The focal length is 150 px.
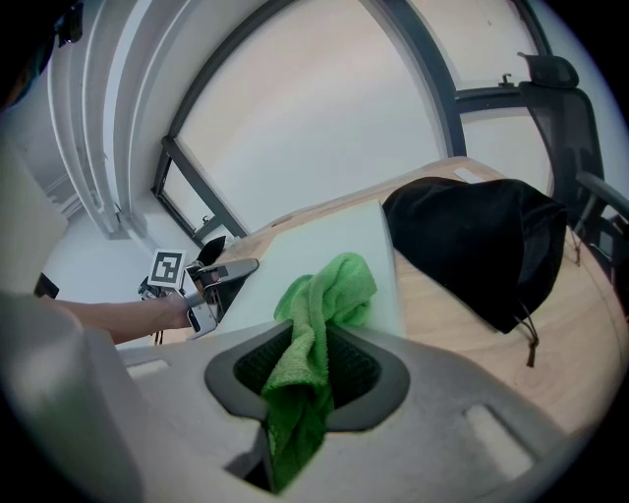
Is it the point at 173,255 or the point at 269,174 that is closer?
the point at 173,255

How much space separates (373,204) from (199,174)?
141.9 cm

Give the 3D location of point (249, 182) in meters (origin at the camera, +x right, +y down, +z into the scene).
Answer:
(-0.451, -0.487, 0.974)

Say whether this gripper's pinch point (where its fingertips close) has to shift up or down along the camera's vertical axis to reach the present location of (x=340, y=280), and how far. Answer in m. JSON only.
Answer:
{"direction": "up", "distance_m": 0.030}

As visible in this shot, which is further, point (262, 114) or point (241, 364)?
point (262, 114)

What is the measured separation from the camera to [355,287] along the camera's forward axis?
105mm

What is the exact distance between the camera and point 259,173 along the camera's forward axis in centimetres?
90.5

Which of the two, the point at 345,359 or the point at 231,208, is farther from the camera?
the point at 231,208

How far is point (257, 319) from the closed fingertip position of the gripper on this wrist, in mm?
92

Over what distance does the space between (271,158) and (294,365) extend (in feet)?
3.269

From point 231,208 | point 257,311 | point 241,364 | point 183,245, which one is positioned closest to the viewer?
point 241,364

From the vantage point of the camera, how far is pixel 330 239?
0.217 meters

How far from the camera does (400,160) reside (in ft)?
2.060

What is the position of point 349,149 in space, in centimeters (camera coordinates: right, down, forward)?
(19.4, -51.6, 67.2)

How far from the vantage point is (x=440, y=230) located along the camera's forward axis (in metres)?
0.157

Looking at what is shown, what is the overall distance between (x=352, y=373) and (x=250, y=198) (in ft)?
4.008

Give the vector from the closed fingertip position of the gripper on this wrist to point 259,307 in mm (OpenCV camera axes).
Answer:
(-61, 24, 76)

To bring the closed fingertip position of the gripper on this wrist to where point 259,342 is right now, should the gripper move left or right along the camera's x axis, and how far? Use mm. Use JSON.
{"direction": "left", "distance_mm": 20}

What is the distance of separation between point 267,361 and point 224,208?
1.417 metres

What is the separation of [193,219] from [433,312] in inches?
83.16

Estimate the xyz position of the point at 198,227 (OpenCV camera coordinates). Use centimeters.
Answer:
(-140.7, -27.5, 157.3)

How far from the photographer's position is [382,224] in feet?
0.592

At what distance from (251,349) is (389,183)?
474mm

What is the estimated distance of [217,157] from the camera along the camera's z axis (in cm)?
88.0

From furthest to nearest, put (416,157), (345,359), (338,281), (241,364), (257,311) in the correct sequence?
(416,157) > (257,311) > (338,281) > (345,359) > (241,364)

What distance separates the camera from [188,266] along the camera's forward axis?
198 millimetres

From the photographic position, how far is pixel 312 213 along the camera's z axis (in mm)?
495
